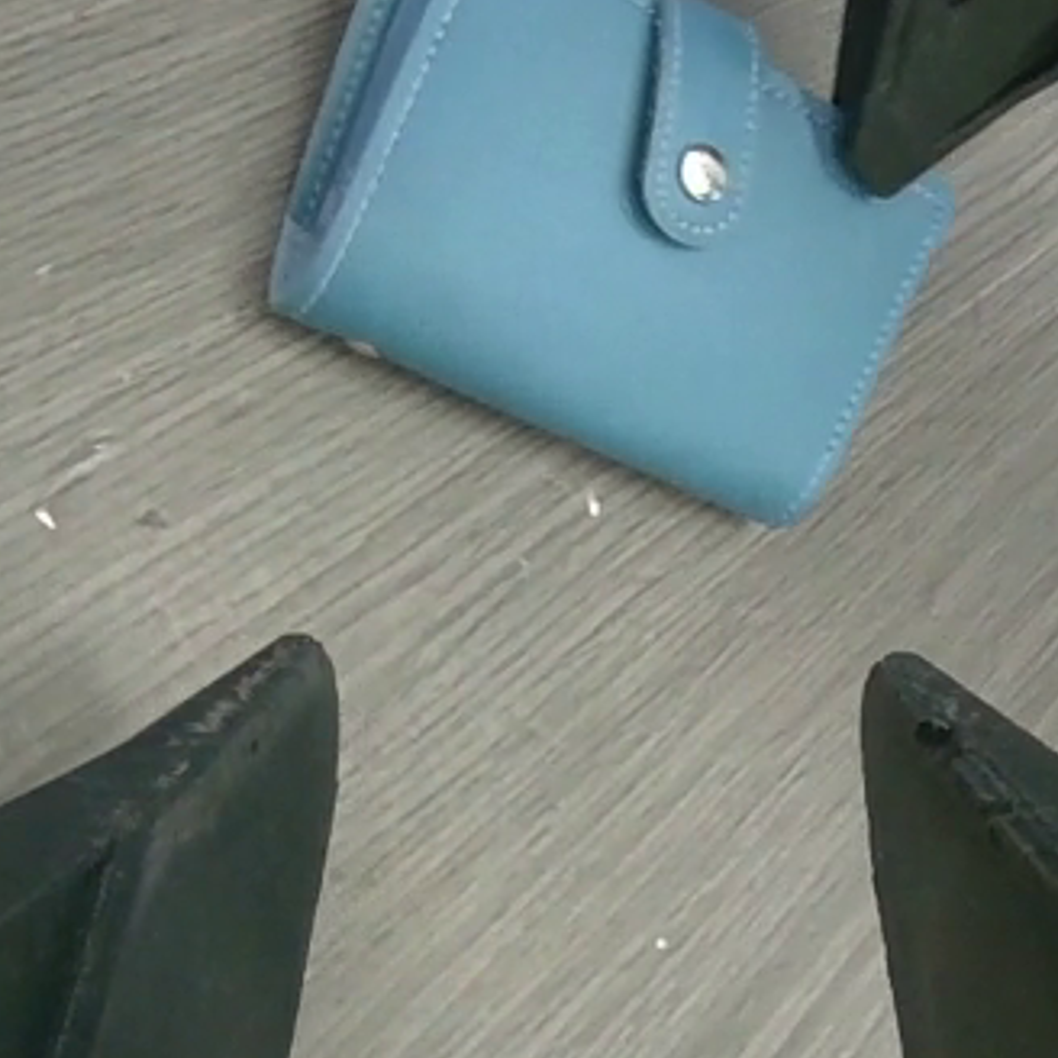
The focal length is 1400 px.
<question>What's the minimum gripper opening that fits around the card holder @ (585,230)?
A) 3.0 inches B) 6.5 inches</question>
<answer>A)</answer>
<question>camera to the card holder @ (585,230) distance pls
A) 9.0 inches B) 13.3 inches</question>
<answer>A)</answer>
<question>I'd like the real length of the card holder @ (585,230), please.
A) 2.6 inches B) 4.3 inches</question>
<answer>B)</answer>
